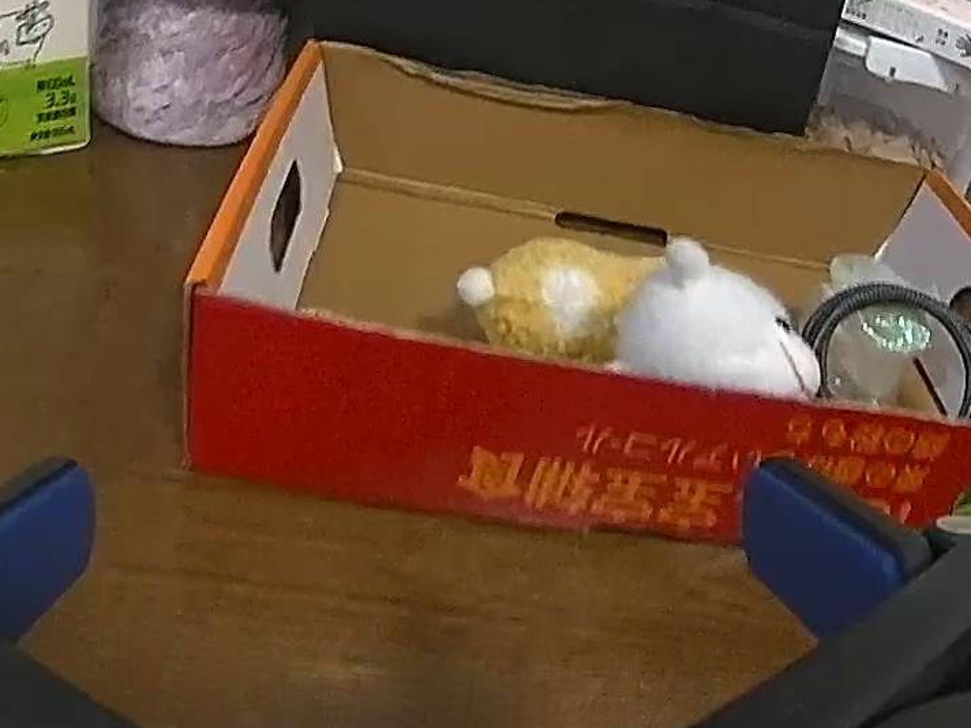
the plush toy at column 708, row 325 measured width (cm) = 3
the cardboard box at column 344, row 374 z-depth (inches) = 11
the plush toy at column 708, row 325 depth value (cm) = 28
